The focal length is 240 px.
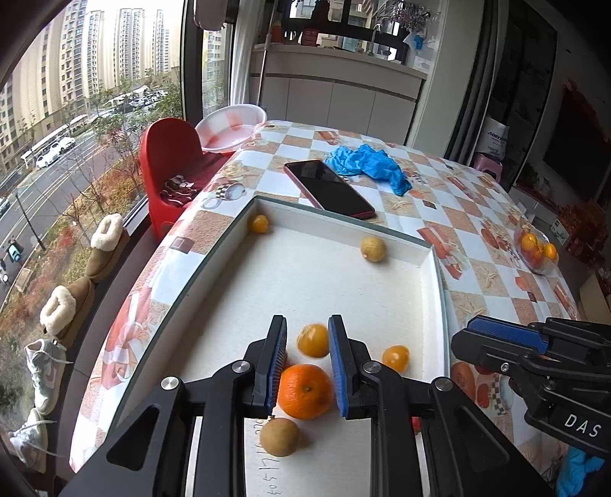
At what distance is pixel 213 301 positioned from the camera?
0.191 meters

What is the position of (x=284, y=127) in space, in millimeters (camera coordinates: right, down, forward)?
(-61, -342, 532)

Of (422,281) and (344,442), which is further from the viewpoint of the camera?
(422,281)

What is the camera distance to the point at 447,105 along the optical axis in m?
1.074

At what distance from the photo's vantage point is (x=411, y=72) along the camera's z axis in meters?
1.039

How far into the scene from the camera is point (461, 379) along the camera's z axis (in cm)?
16.6

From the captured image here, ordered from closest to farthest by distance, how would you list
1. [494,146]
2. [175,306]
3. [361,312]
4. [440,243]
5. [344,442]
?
[344,442], [175,306], [361,312], [440,243], [494,146]

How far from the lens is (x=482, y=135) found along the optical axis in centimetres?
115.8

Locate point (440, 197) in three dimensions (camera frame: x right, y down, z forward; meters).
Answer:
(0.258, -0.125, 0.395)

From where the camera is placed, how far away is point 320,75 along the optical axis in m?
1.154

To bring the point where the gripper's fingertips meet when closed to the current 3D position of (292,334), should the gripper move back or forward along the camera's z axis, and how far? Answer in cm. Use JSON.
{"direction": "forward", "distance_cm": 5.1}

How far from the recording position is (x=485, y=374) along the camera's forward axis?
0.169 metres

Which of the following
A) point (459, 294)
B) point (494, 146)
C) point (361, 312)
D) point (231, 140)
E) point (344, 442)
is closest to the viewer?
point (344, 442)

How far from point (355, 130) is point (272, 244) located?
4.986 feet

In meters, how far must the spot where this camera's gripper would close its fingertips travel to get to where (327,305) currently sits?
0.077

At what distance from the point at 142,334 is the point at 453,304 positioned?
0.308 m

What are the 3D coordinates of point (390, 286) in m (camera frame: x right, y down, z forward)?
(0.084, 0.025, 0.230)

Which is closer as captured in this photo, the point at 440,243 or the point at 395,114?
the point at 440,243

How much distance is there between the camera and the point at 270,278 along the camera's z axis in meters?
0.217

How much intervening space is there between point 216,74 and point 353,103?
3.208 feet

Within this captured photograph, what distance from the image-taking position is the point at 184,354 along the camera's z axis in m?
0.154

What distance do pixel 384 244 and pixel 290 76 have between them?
1506 millimetres

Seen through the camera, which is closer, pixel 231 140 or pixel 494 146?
pixel 231 140

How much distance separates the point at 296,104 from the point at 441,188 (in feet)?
4.309

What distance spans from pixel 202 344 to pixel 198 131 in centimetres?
120.0

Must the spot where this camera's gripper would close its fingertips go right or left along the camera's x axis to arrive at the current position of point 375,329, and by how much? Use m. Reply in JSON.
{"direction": "right", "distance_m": 0.059}

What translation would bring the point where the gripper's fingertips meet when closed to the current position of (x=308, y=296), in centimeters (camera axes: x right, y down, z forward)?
(0.0, -0.4, 7.9)
